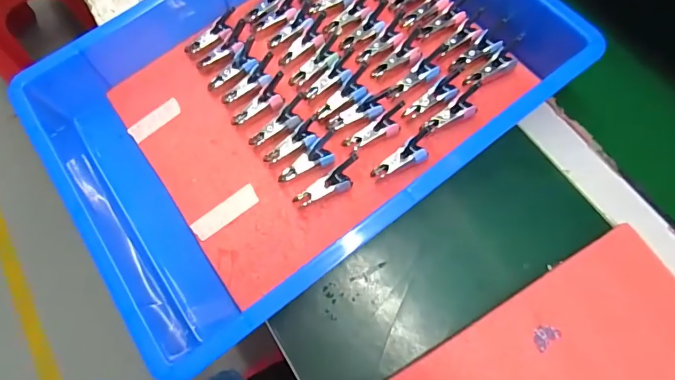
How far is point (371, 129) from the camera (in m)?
0.392
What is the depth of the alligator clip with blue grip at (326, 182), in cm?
38.3
